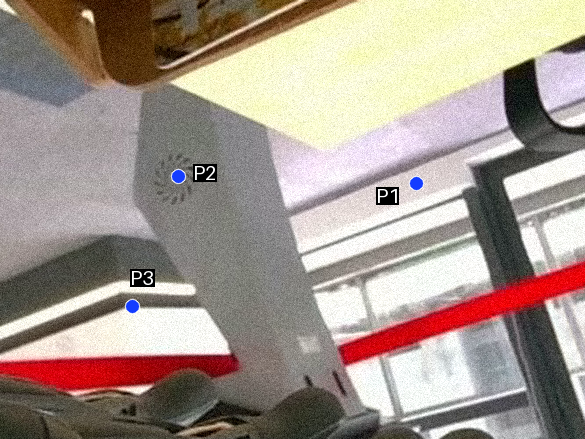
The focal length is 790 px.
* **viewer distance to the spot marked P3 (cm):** 354
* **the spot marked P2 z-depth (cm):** 153
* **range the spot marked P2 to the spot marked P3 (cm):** 212
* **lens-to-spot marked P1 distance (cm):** 394
